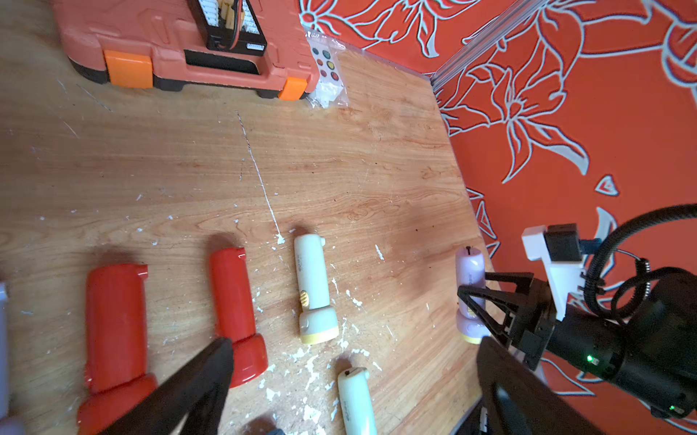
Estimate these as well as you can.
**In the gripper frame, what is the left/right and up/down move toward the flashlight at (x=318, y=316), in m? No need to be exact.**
Shift 0.04 m left and 0.14 m down.

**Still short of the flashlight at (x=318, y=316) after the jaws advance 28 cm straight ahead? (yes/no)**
No

